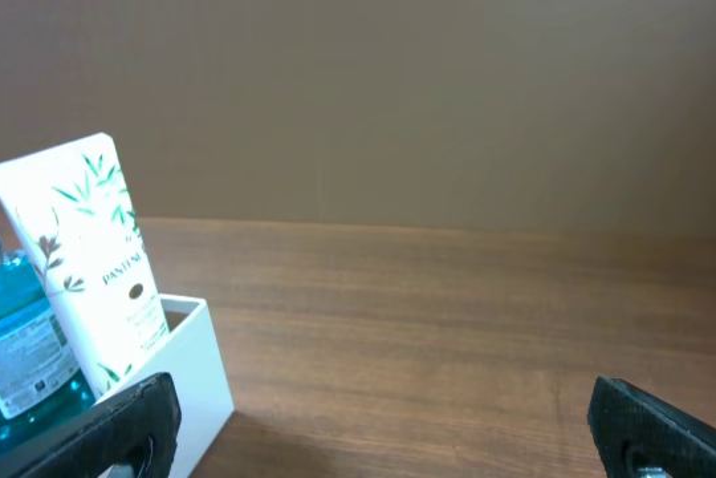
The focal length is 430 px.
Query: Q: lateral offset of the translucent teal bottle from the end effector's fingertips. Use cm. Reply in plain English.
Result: I'd say 23.9 centimetres left.
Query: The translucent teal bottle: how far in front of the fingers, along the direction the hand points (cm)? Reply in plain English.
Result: Approximately 13.9 centimetres.
